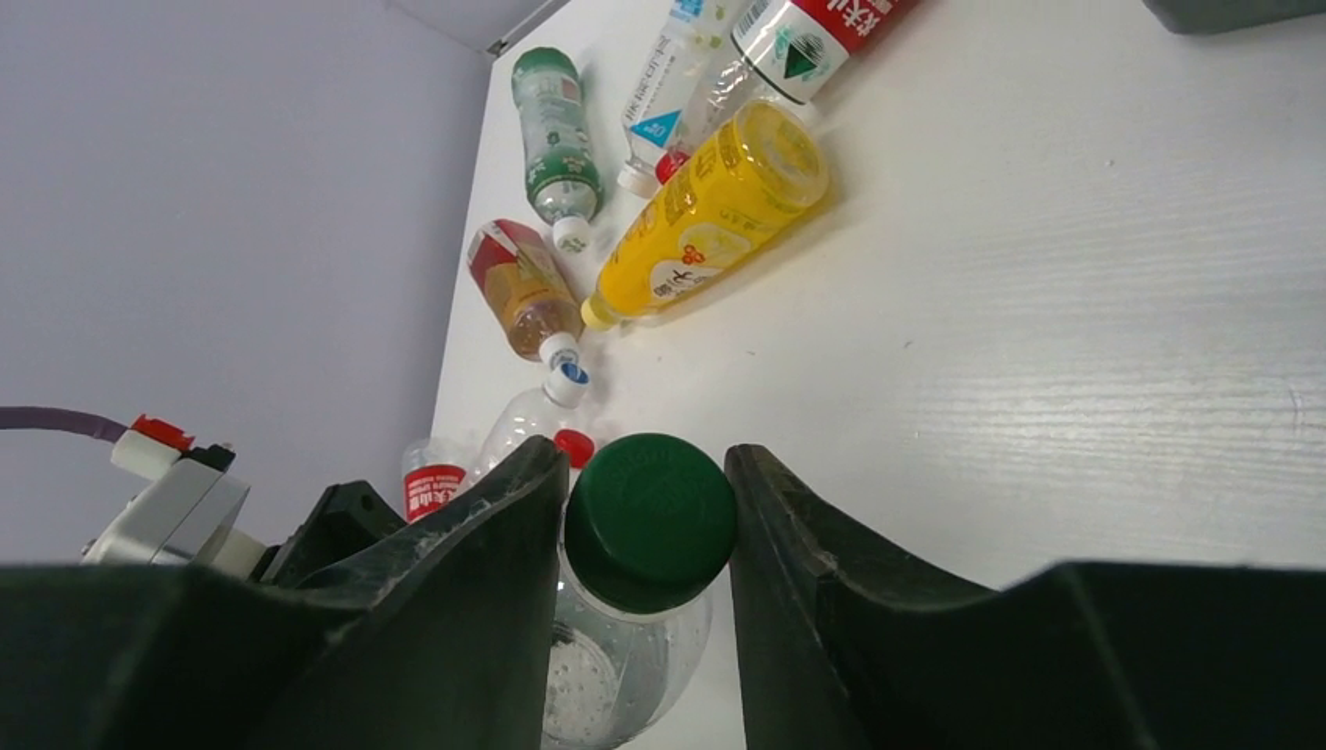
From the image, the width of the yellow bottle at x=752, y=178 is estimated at 6 cm.
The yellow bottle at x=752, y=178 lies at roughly 36 cm from the camera.
